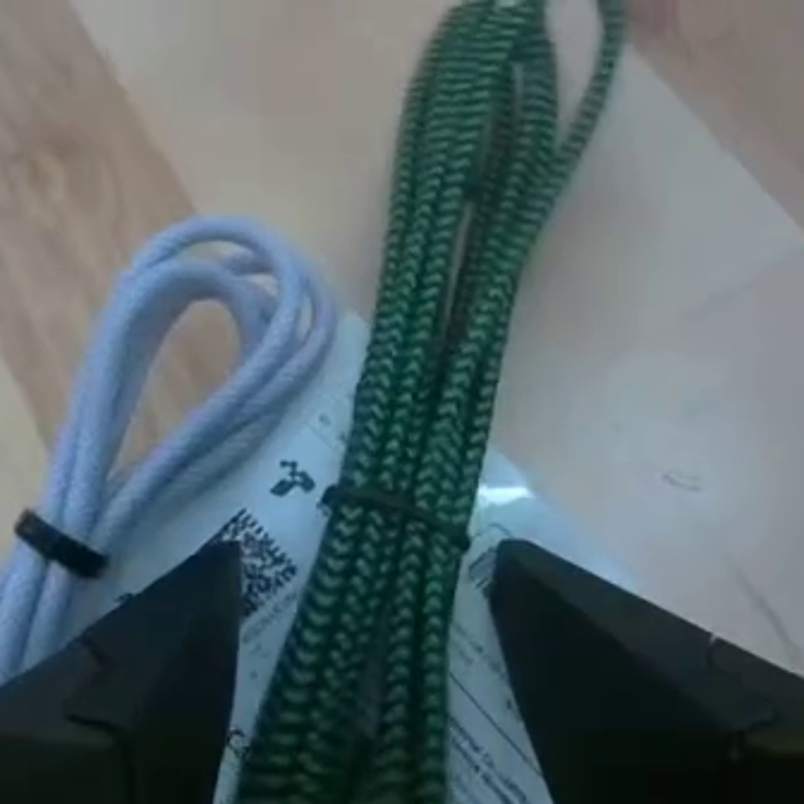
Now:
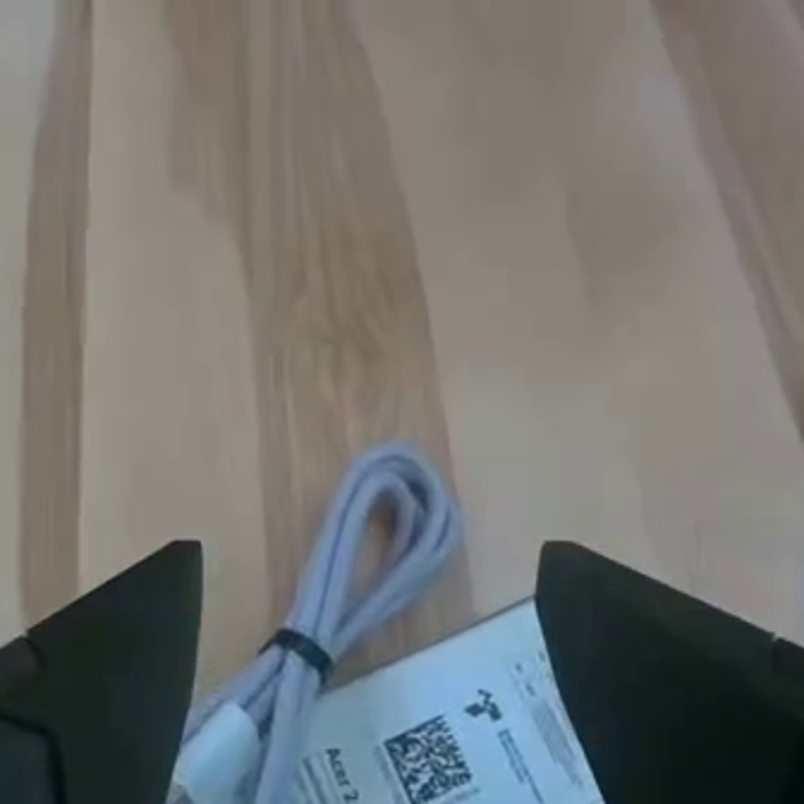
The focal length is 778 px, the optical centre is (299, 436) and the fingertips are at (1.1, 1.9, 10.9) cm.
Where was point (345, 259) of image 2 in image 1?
[3, 59]
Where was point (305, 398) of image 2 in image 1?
[15, 229]
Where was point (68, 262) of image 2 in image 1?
out of view
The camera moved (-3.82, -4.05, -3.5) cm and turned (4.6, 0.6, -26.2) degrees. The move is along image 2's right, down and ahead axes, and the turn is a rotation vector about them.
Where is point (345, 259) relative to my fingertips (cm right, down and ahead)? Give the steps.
Match in image 1: (3, 59)
Lens distortion: small
Without the rotation = (3, 59) rotated by (-4.6, -0.6, 26.2) degrees = (182, 42)
Parallax in y = 42 - 259 = -217 px
Pixels from centre = 42 - 436 = -394 px
Depth = (focal length * move down - pixels from centre * move ahead) / parallax = (778 * (-4.05) - (-394) * (-3.5)) / (-217) = (-3150.9 - 1379) / (-217) = -4529.9 / (-217) = 20.9 cm
Right of the camera = (x - centre x) * depth / focal length = (345 - 299) * 20.9 / 778 = 1.2 cm
Down from the camera = (y - centre y) * depth / focal length = (259 - 436) * 20.9 / 778 = -4.8 cm
Offset = (right, down, depth) - fingertips = (1.2, -4.8, 20.9) - (1.1, 1.9, 10.9) = (0.1, -6.7, 10.0) cm
Between the fingers? no
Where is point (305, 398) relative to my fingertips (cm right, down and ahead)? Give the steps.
Match in image 1: (15, 229)
Lens distortion: small
Without the rotation = (15, 229) rotated by (-4.6, -0.6, 26.2) degrees = (117, 189)
Parallax in y = 189 - 398 = -209 px
Pixels from centre = 189 - 436 = -247 px
Depth = (focal length * move down - pixels from centre * move ahead) / parallax = (778 * (-4.05) - (-247) * (-3.5)) / (-209) = (-3150.9 - 864.5) / (-209) = -4015.4 / (-209) = 19.2 cm
Right of the camera = (x - centre x) * depth / focal length = (305 - 299) * 19.2 / 778 = 0.1 cm
Down from the camera = (y - centre y) * depth / focal length = (398 - 436) * 19.2 / 778 = -0.9 cm
Offset = (right, down, depth) - fingertips = (0.1, -0.9, 19.2) - (1.1, 1.9, 10.9) = (-1.0, -2.8, 8.3) cm
Between the fingers? no
